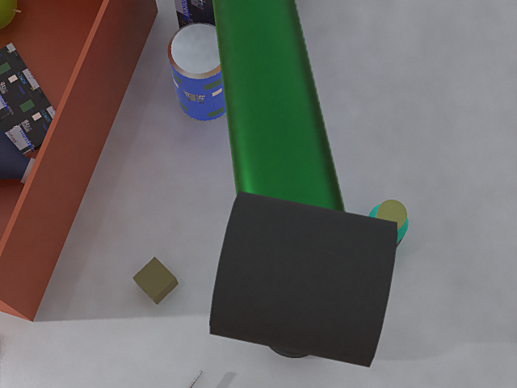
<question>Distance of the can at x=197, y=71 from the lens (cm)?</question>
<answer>about 91.6 centimetres</answer>
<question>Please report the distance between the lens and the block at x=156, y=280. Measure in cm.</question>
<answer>about 93.9 centimetres</answer>
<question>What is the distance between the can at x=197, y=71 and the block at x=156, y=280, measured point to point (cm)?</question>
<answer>about 22.6 centimetres</answer>
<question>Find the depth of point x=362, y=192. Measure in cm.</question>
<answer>about 100.3 centimetres</answer>
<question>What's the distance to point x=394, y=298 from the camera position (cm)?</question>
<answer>about 96.5 centimetres</answer>
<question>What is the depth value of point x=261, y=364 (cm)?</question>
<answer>about 94.4 centimetres</answer>
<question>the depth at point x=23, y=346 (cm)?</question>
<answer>about 95.1 centimetres</answer>
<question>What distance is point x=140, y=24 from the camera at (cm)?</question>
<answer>about 101.8 centimetres</answer>
